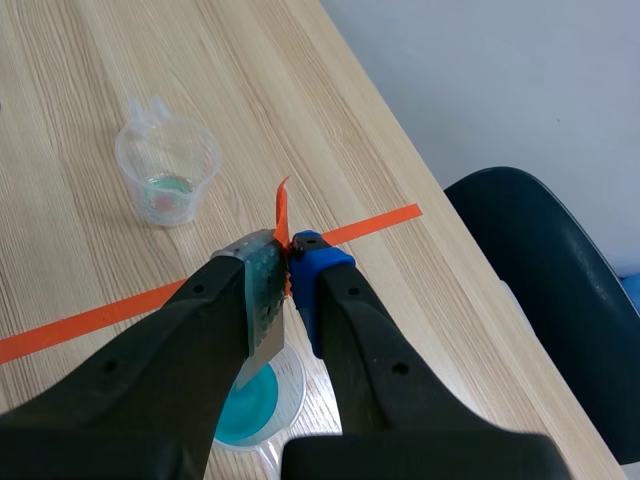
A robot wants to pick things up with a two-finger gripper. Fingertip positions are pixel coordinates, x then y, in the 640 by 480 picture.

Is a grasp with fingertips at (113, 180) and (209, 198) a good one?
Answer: Yes

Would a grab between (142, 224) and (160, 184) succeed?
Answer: Yes

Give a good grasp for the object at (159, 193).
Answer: [[161, 229], [172, 184]]

